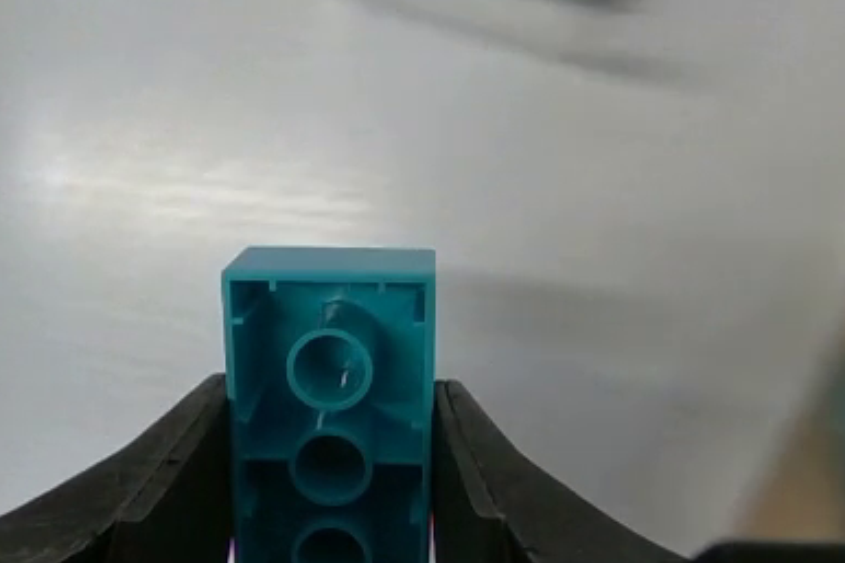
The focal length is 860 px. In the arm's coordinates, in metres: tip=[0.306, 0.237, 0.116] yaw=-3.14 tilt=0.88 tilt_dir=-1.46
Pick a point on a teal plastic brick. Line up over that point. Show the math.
Teal plastic brick: at (331, 327)
Going straight down, the gripper lands at: (333, 399)
Offset right in the picture ≈ 0.004 m
Offset up in the picture ≈ 0.014 m
Picture right, in the arm's axes = (cos(yaw), sin(yaw)) = (cos(-3.14), sin(-3.14)) = (-1.000, -0.002)
Picture up, in the arm's axes = (-sin(yaw), cos(yaw)) = (0.002, -1.000)
Move = offset right · picture right + offset up · picture up = 0.004 · (-1.000, -0.002) + 0.014 · (0.002, -1.000) = (-0.004, -0.014) m
Target = tip + move = (0.306, 0.237) + (-0.004, -0.014) = (0.302, 0.223) m
Length of the move = √((-0.004)² + (-0.014)²) = 0.015 m
Lined up to begin with (within 0.02 m)? 0.015 < 0.02, so yes
